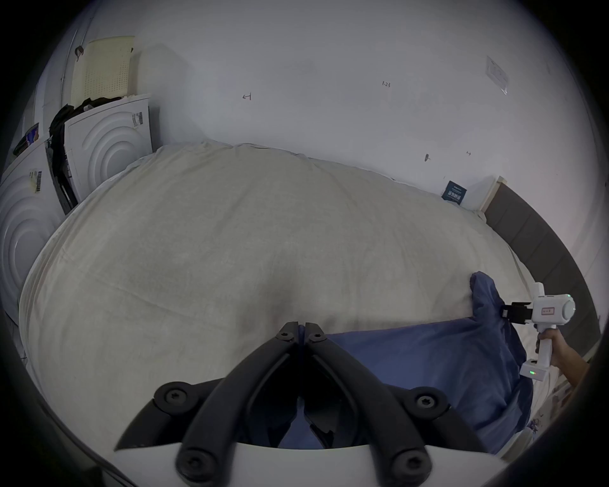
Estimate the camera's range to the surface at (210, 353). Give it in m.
0.202 metres
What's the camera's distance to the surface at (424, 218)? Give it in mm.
571 millimetres
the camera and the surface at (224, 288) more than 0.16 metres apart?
Yes
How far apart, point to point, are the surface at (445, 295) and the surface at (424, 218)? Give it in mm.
340 millimetres
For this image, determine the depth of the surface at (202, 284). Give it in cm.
27.5 centimetres
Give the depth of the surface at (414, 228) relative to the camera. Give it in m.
0.508 metres
